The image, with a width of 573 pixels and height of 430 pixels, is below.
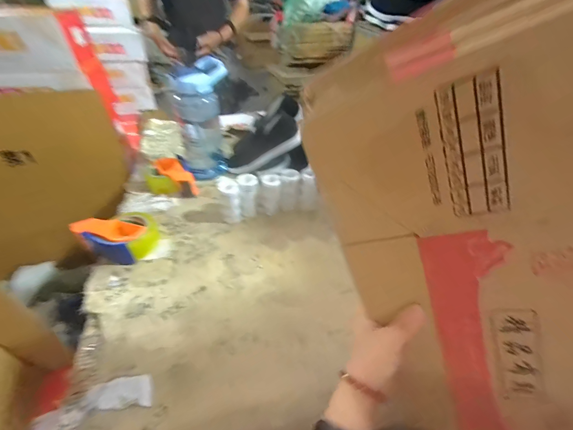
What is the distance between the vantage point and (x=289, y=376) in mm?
435

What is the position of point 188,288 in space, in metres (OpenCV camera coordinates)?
(-0.187, 0.140, 0.509)

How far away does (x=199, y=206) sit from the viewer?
688 mm

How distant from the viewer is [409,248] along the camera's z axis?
0.234m

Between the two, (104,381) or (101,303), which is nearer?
(104,381)

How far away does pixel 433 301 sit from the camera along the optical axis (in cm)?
25.5

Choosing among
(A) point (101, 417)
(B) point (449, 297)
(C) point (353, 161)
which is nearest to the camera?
(C) point (353, 161)

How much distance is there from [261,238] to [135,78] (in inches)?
47.07

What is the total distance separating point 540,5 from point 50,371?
0.704m

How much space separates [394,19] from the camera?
3.395ft

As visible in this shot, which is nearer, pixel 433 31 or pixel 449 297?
pixel 433 31

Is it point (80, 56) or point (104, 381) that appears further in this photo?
point (80, 56)

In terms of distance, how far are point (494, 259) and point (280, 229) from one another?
1.499 ft

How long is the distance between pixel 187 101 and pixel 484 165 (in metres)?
0.654

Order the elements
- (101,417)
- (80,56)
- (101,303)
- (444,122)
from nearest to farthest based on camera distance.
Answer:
(444,122)
(101,417)
(101,303)
(80,56)

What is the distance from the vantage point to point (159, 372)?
0.405 m

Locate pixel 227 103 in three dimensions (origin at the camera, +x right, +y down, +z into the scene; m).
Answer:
(-0.371, -0.698, 1.677)

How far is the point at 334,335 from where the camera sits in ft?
1.545

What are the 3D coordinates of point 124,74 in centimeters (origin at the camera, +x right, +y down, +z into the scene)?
(-75.3, -65.1, 124.0)

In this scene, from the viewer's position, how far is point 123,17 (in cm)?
134.7

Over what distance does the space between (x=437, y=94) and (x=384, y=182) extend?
0.068m

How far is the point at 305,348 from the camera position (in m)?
0.457

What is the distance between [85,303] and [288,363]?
37.0 cm
